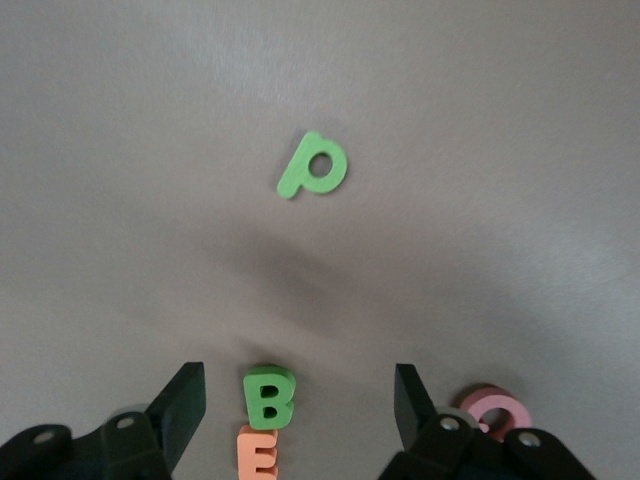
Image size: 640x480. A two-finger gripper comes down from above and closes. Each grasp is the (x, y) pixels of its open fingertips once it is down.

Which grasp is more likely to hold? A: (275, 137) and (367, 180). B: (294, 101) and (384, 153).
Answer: A

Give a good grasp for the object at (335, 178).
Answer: [[270, 148], [359, 197]]

